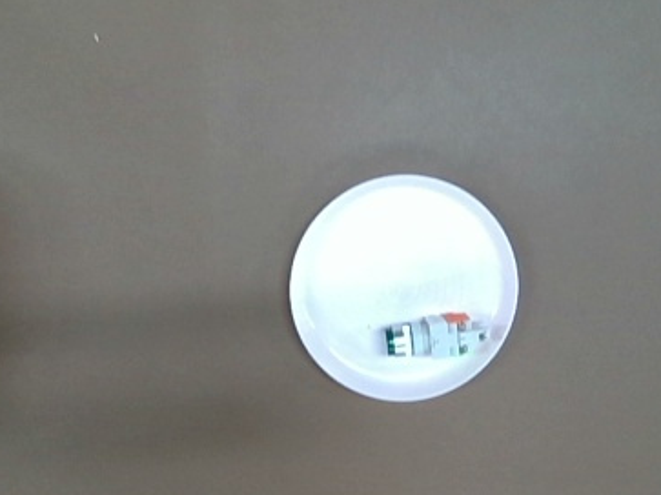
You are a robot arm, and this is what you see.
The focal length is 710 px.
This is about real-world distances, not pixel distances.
point (101, 126) ↔ point (275, 337) distance ... 22.6 cm
depth to point (61, 230) ... 58.7 cm
range to point (275, 337) ... 59.5 cm
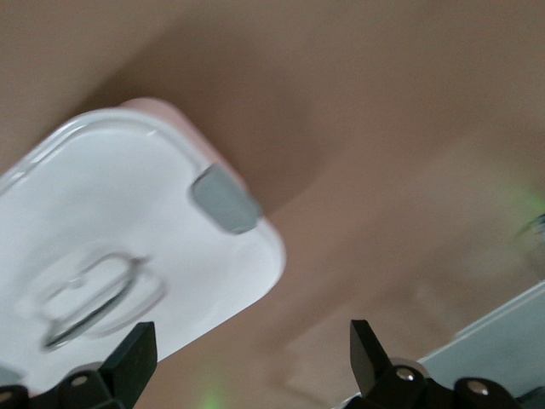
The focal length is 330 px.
point (215, 300) ↔ point (228, 377) distance ... 44.0 cm
depth to point (434, 388) ... 10.3 cm
range to point (203, 285) ... 32.3 cm
